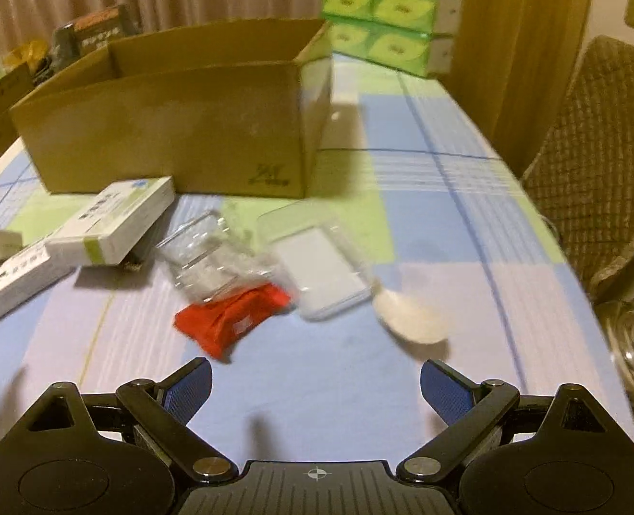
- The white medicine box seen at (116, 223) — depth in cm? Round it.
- 22 cm
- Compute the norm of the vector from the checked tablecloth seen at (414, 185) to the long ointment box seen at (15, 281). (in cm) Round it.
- 36 cm
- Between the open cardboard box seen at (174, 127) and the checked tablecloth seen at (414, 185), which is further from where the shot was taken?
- the checked tablecloth
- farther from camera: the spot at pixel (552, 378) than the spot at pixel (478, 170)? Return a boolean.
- false
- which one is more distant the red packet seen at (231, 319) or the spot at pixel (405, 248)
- the spot at pixel (405, 248)
